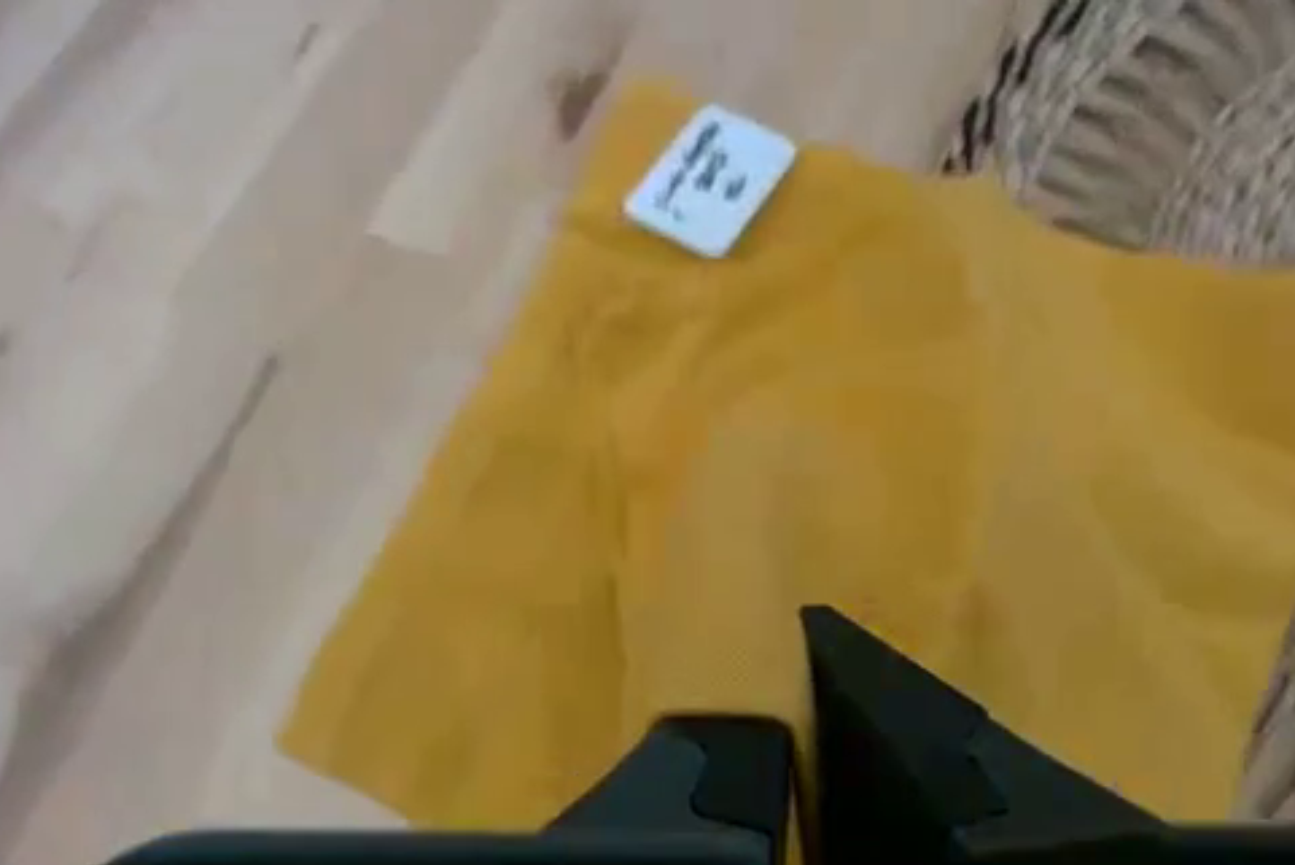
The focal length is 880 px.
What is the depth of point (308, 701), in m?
0.23
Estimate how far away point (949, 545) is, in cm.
21.8
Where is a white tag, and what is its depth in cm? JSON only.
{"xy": [698, 198], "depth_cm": 26.4}
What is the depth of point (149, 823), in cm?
22.0
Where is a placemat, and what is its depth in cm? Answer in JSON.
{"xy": [1220, 130], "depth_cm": 27.1}
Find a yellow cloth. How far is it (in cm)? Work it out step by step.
Location: (967, 427)
Edges: (452, 431), (1272, 659)
Apparent size = √((1272 - 452)² + (659 - 431)²) = 851 px
Actual size ≈ 22.4 cm
Depth = focal length × actual size / apparent size = 880 × 22.4 / 851 = 23.2 cm
